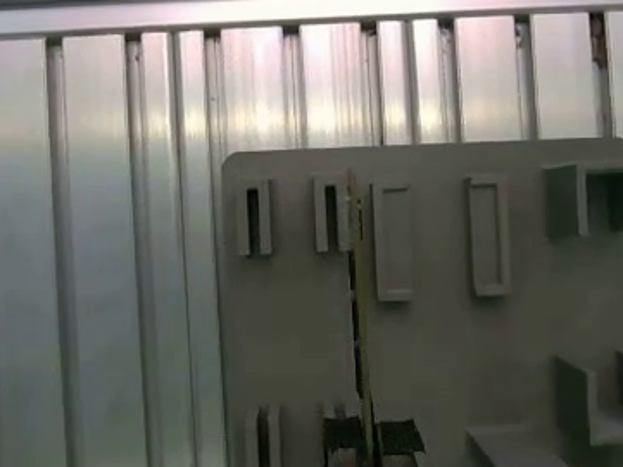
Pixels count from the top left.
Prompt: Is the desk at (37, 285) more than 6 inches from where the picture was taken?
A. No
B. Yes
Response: B. Yes

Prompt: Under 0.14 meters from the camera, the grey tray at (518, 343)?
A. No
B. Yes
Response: A. No

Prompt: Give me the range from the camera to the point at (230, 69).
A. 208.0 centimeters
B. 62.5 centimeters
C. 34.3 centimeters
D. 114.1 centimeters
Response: C. 34.3 centimeters

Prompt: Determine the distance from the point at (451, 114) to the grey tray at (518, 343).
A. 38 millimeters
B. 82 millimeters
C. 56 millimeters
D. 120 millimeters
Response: D. 120 millimeters

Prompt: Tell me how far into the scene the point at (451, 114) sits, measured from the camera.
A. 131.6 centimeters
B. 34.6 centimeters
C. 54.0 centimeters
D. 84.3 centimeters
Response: B. 34.6 centimeters

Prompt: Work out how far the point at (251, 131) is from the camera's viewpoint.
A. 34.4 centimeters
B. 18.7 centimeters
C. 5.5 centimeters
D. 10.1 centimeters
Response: A. 34.4 centimeters

